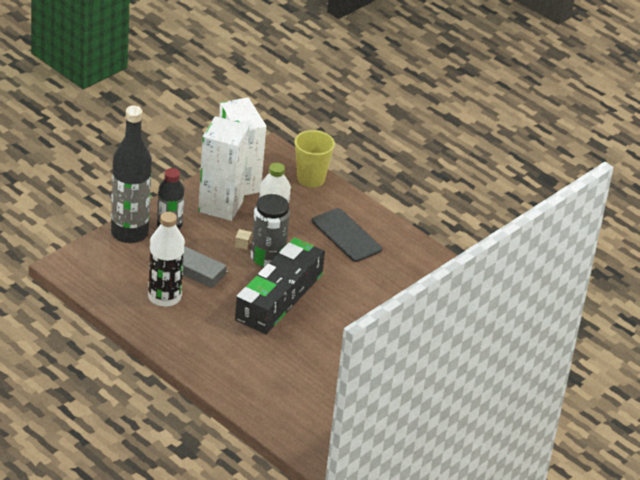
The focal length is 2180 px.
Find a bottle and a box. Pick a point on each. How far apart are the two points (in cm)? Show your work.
Bottle: at (131, 183), depth ≈ 424.9 cm
Box: at (279, 285), depth ≈ 418.9 cm
Difference in the image plane ≈ 35.0 cm
Depth difference = 424.9 - 418.9 = 6.0 cm
Distance = √(difference in the image plane² + depth difference²) = √(35.0² + 6.0²) = 35.5 cm
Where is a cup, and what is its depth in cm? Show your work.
Location: (313, 157)
Edge pixels: (315, 130), (315, 186)
Size in pixels = 186 - 130 = 56 px
Real size ≈ 11.6 cm
Depth = focal length · real size / size in pixels = 2180 · 11.6 / 56 = 451.6 cm
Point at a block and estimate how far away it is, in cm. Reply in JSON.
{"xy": [243, 239], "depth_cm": 434.7}
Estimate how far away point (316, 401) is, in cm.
404.5
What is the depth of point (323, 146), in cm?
453.4
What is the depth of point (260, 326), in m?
4.168
